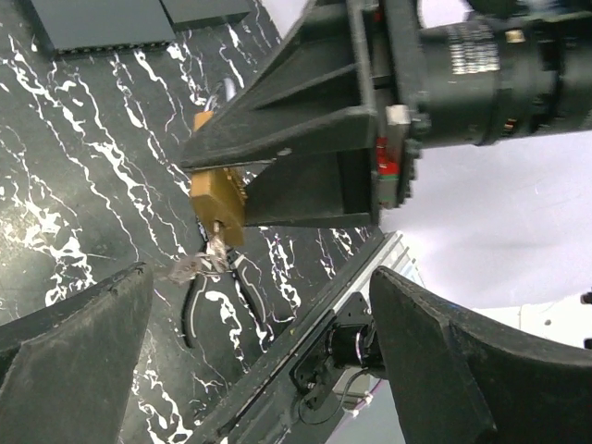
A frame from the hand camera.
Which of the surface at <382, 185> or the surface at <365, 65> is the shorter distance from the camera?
The surface at <365, 65>
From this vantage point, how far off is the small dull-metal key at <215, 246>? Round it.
About 8 inches
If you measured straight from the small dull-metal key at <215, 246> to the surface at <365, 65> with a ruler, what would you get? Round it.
About 4 inches
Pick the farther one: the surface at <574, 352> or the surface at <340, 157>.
The surface at <340, 157>
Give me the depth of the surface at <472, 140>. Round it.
About 8 inches
